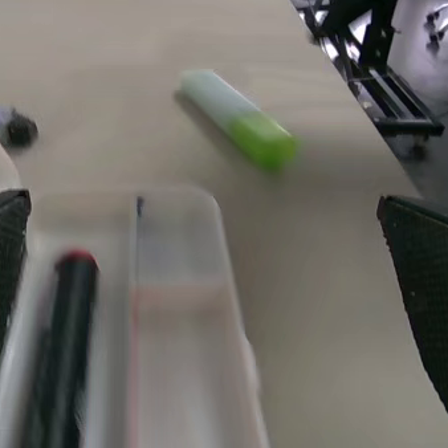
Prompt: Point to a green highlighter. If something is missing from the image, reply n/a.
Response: 236,117

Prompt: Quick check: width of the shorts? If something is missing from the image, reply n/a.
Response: n/a

